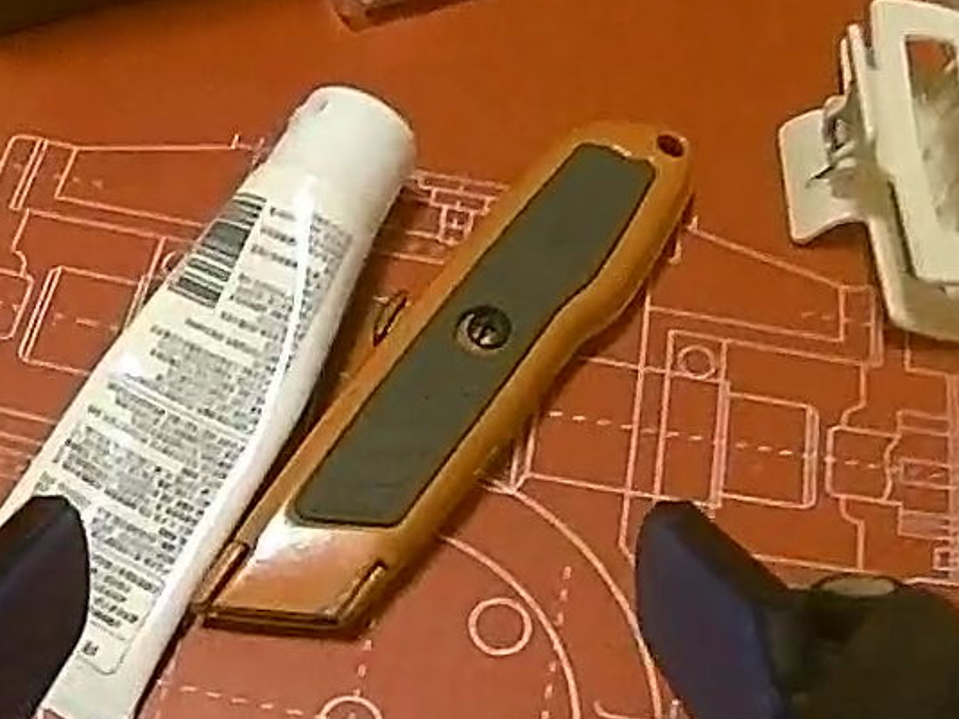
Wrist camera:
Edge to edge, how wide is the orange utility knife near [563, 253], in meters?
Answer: 0.03 meters or so.
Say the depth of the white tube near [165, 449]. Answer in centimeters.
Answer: About 25 centimeters.
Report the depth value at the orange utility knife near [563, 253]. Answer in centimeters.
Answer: Somewhere near 27 centimeters.
